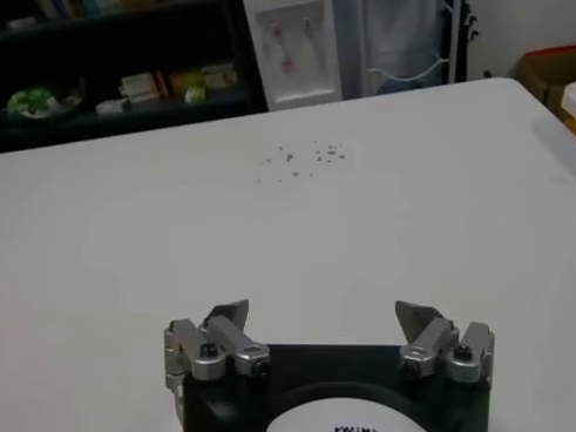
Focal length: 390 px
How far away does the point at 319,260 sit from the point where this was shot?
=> approximately 36 cm
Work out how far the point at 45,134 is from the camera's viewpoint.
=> approximately 174 cm
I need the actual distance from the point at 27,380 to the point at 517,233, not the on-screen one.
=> approximately 44 cm
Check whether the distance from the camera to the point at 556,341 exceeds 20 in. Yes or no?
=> no
